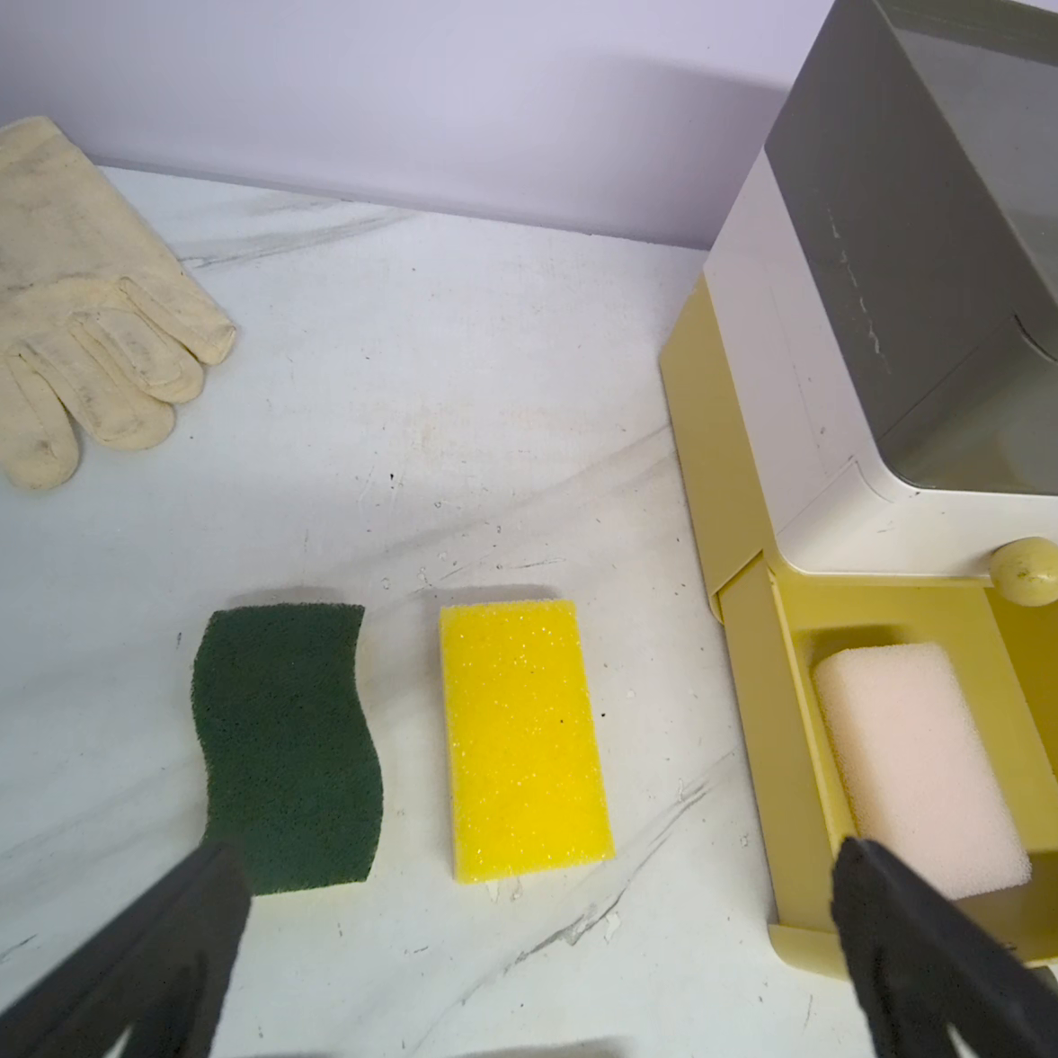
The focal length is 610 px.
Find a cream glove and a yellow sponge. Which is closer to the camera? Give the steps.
Cream glove: pixel (6, 256), depth ≈ 34.8 cm
Yellow sponge: pixel (521, 732), depth ≈ 28.0 cm
Comparison: 28.0 < 34.8
Closer to the camera: yellow sponge
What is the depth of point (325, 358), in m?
0.37
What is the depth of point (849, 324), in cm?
24.7
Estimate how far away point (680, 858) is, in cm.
28.9
